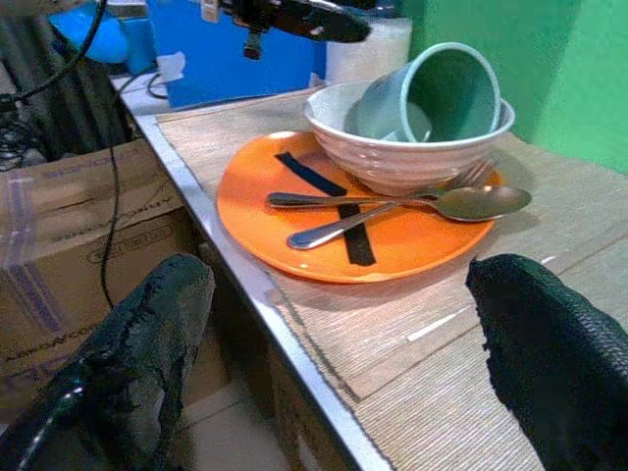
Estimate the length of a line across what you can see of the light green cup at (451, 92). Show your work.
Real size ≈ 9.8 cm
Opposite edges: (365, 92), (498, 92)
Size in pixels = 498 − 365 = 133 px
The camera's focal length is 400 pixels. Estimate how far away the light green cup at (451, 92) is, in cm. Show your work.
Depth = focal length × real size ÷ size in pixels = 400 × 9.8 ÷ 133 = 29.5 cm
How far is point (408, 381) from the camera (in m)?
0.199
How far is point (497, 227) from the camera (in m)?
0.296
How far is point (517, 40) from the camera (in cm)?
39.2
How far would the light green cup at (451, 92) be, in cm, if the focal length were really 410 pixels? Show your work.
Depth = focal length × real size ÷ size in pixels = 410 × 9.8 ÷ 133 = 30.2 cm
